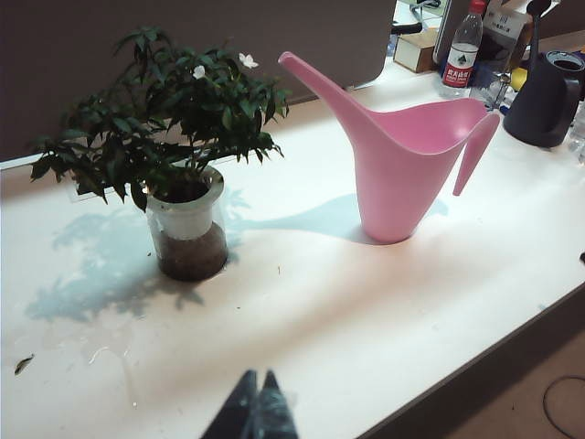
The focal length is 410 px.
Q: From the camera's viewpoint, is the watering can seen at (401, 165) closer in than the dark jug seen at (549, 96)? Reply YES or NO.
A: YES.
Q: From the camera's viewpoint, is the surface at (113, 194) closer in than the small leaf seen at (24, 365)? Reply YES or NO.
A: NO.
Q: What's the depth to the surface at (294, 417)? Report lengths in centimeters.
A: 46.2 cm.
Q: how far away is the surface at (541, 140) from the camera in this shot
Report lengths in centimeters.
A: 94.3 cm.
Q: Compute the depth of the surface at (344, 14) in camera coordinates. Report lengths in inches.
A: 37.3 in.
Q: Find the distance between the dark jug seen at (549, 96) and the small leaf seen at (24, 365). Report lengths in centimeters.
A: 105.2 cm.
